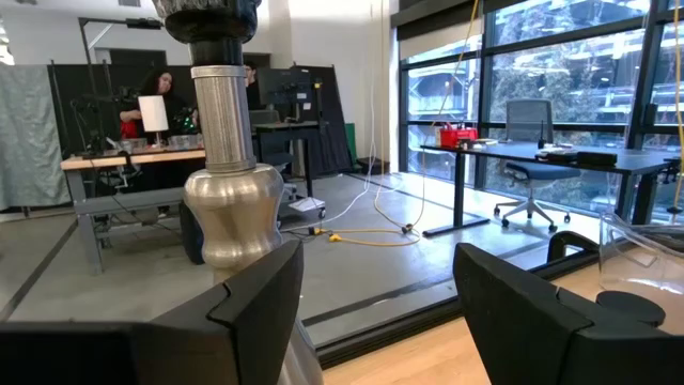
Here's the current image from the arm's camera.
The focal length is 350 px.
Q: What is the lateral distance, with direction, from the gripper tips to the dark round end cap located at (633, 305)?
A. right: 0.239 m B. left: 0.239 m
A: A
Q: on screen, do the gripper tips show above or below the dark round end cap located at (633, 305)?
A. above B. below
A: A
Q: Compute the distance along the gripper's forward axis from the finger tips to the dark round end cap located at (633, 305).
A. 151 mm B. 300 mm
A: A
